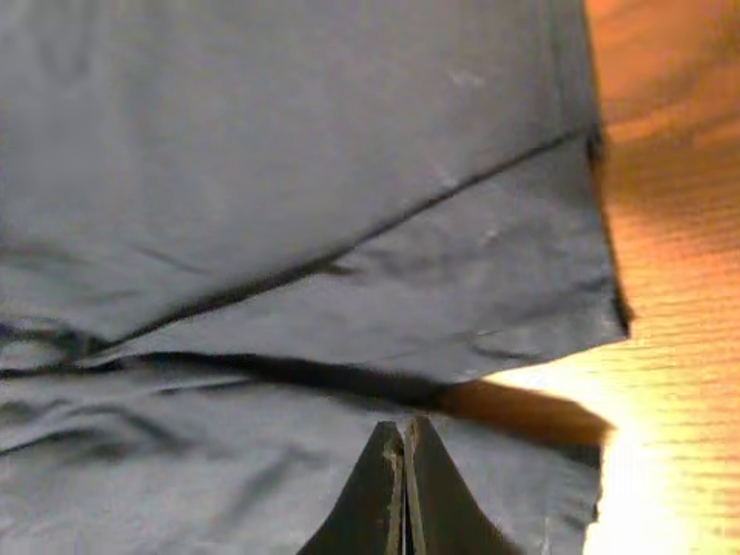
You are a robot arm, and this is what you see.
1. which is nearer, the spot at (x=213, y=90) or the spot at (x=711, y=450)
A: the spot at (x=213, y=90)
B: the spot at (x=711, y=450)
B
2. What distance separates the spot at (x=666, y=193) from the camera?
A: 4.1 in
B: 6.6 in
B
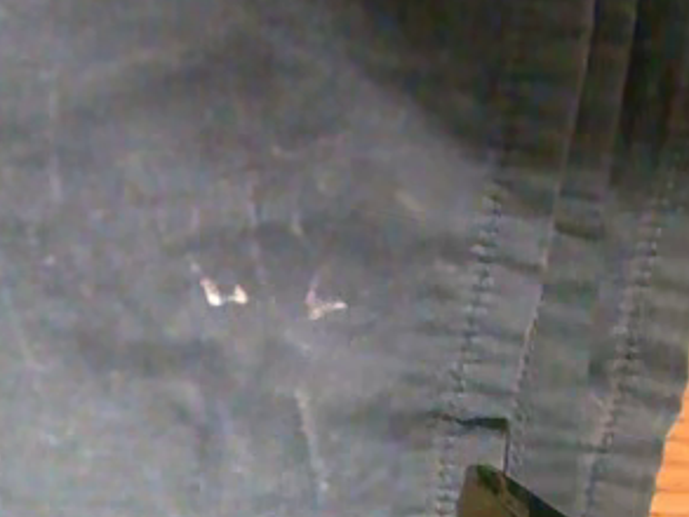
3. What distance separates the spot at (x=636, y=313) from the camera?
A: 23.4 in
B: 6.5 in
C: 3.4 in
D: 12.3 in
B
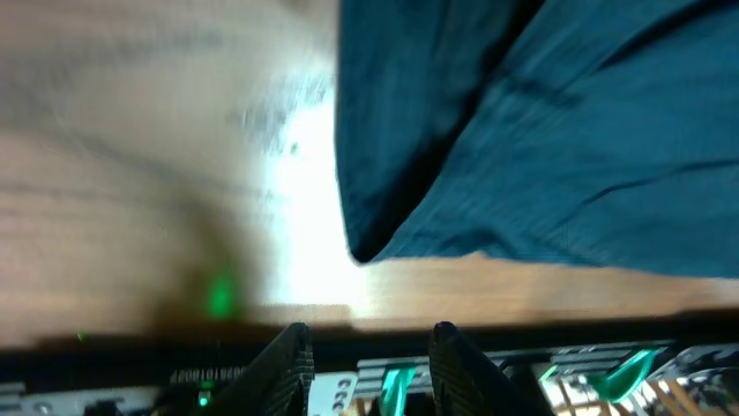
4. What distance separates the spot at (x=442, y=95) from the camera?
A: 3.7 in
B: 5.9 in
C: 14.8 in
D: 9.3 in
B
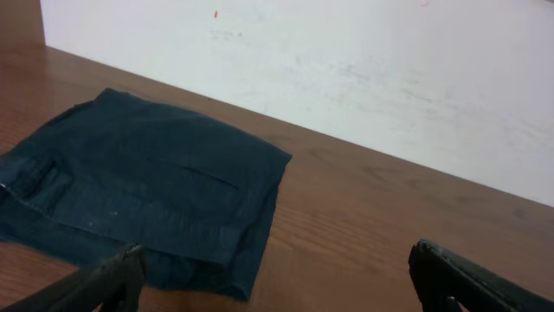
5. What distance separates the spot at (x=22, y=65) from the camera?
A: 12.5 in
B: 19.4 in
B
